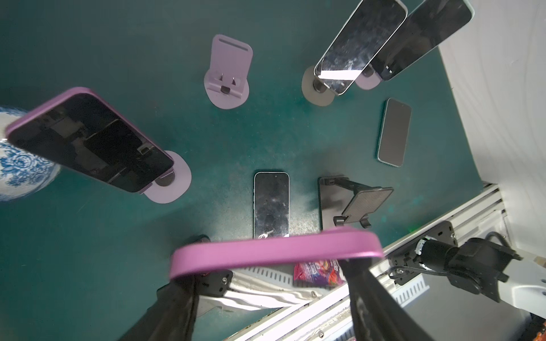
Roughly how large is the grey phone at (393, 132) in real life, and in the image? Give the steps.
Real size ≈ 14.9 cm
Edge pixels: (388, 164), (400, 101)
Apparent size = sqrt((400 - 388)^2 + (164 - 101)^2) = 64 px
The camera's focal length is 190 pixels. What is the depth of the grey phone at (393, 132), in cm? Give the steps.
Distance from the camera = focal length * real size / apparent size = 190 * 14.9 / 64 = 44.2 cm
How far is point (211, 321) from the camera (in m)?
0.340
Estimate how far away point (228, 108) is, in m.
0.369
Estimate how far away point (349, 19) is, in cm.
30.6
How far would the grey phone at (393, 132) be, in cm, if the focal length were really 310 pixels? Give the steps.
Distance from the camera = focal length * real size / apparent size = 310 * 14.9 / 64 = 72.2 cm
